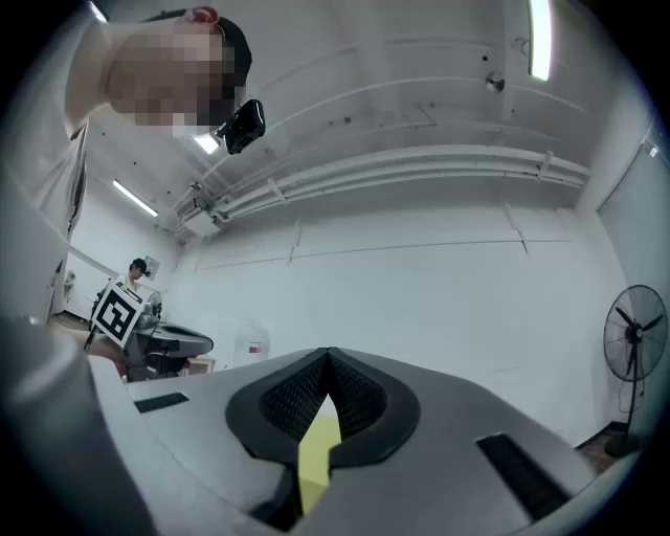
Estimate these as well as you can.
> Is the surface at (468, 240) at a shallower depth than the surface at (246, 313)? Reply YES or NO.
YES
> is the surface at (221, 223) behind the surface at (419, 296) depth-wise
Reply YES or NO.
YES
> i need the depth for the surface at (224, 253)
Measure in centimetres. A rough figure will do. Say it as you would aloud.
two hundred thirty-seven centimetres
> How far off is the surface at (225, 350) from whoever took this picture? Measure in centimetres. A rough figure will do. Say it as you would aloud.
one hundred fifty-three centimetres
